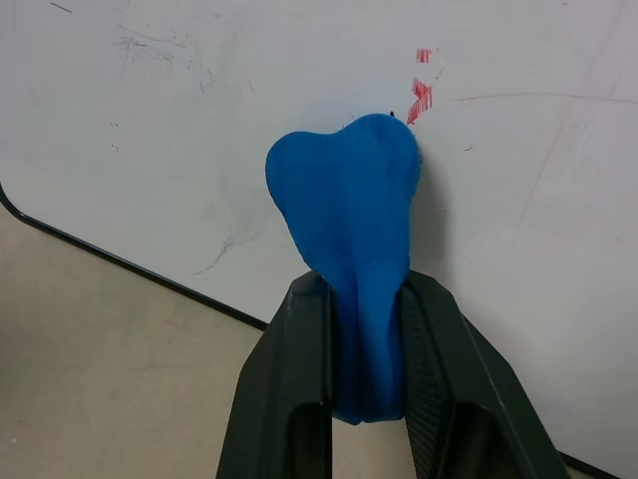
Question: between point (119,432) and the eraser seen at (349,215) which is further from camera
A. point (119,432)
B. the eraser seen at (349,215)
Answer: A. point (119,432)

Question: Tell me how far it is between point (172,312) and the eraser seen at (349,215).
A. 20 centimetres
B. 9 centimetres
Answer: B. 9 centimetres

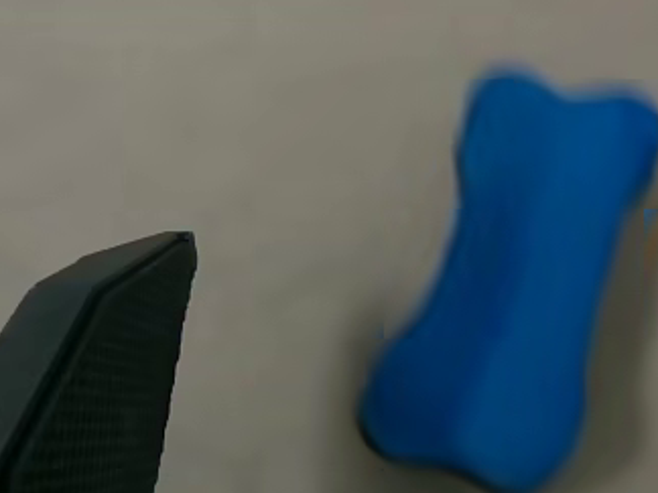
Question: between the blue eraser seen at (518,276) and point (96,386) which is further from camera
A. the blue eraser seen at (518,276)
B. point (96,386)
Answer: A. the blue eraser seen at (518,276)

Question: Tell me how far it is between the blue eraser seen at (518,276) and point (344,354).
A. 2 centimetres
B. 3 centimetres
Answer: B. 3 centimetres

